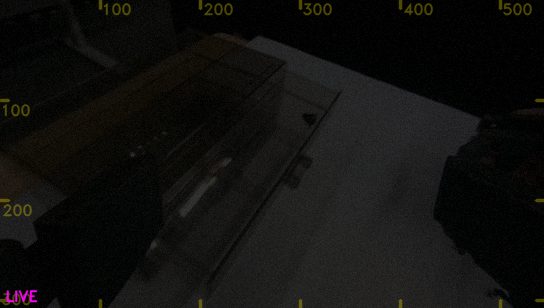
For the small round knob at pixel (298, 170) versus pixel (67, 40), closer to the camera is the small round knob at pixel (298, 170).
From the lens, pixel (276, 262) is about 26.5 cm away.
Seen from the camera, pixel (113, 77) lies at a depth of 27.3 cm.
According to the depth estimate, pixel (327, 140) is 38.6 cm from the camera.
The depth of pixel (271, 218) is 29.6 cm.
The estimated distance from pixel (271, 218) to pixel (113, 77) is 21.3 cm.
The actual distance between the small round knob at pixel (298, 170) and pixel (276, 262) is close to 9.7 cm.
